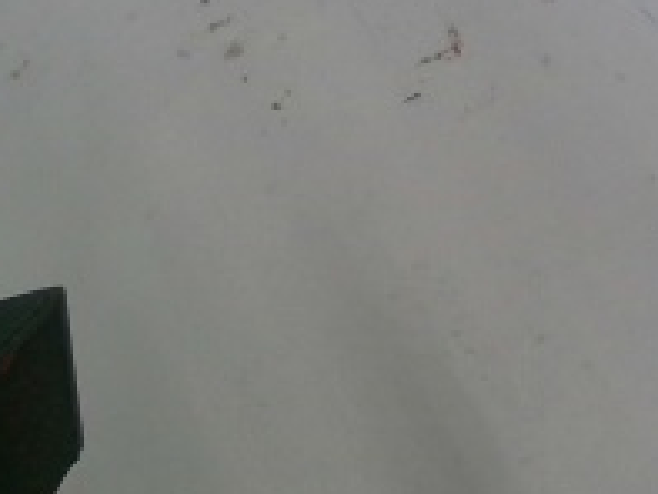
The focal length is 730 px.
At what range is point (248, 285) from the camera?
8.30 inches

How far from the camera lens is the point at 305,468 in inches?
7.84

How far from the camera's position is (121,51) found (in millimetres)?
229

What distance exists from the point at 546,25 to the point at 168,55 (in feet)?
0.379

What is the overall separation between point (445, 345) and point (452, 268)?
0.022 metres

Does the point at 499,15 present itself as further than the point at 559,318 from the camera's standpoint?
Yes

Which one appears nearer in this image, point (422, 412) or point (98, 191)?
point (422, 412)

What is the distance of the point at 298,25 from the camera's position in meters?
0.226

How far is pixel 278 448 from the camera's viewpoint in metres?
0.201

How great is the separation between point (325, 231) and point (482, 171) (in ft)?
0.161

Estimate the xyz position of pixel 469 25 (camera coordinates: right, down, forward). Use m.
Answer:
(0.043, -0.067, 0.222)

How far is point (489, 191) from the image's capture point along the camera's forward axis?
21.1cm

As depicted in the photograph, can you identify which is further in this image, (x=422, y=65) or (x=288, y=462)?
(x=422, y=65)

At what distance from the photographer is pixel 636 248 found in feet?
0.671

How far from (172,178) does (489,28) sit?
106 mm

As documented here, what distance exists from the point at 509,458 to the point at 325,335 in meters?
0.061

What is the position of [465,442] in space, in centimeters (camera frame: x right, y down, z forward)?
(3.8, 5.4, 19.7)

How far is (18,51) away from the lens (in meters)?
0.232

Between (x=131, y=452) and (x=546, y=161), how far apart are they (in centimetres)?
14.5

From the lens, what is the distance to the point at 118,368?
0.685 feet

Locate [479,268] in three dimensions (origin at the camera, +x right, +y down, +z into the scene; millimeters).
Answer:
(43, 6, 207)
